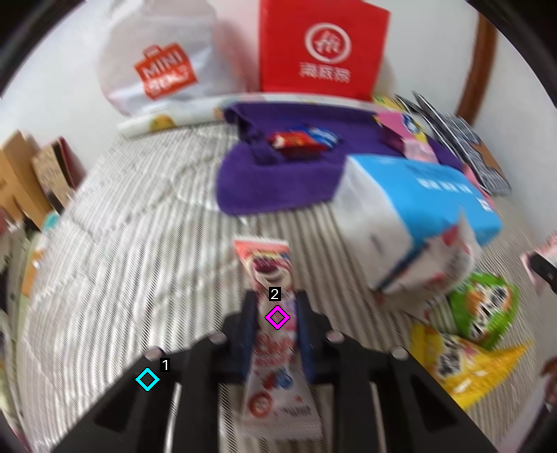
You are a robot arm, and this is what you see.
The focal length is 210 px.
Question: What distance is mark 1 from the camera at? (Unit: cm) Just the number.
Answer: 4.9

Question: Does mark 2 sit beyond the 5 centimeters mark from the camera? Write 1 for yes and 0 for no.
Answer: 1

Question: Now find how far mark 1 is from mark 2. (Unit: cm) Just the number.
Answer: 7.1

